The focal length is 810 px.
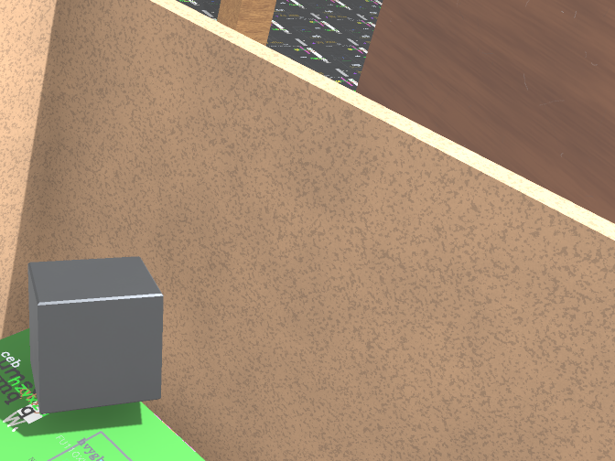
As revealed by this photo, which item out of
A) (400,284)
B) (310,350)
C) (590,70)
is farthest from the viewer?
(590,70)

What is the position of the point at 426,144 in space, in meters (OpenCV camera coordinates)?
(0.043, -0.031, 0.292)

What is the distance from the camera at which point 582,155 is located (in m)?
0.430

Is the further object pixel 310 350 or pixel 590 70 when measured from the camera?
pixel 590 70

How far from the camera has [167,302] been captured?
1.314 feet

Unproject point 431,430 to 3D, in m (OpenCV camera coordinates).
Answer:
(0.051, 0.083, 0.334)

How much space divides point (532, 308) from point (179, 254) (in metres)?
0.171

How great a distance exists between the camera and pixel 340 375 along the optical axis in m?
0.352

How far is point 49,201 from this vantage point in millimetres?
427

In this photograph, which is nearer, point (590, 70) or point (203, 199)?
point (203, 199)

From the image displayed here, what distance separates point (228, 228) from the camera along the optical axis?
0.361 m

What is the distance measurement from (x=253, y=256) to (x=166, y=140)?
2.56 inches

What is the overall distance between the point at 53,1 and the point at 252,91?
0.112m

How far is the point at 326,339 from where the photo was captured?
350 millimetres

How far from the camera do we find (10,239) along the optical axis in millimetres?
425

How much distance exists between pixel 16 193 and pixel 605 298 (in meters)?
0.287

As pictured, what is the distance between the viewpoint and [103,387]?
31.9 centimetres

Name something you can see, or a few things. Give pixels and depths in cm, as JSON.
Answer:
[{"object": "block", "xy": [94, 333], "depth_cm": 31.1}]
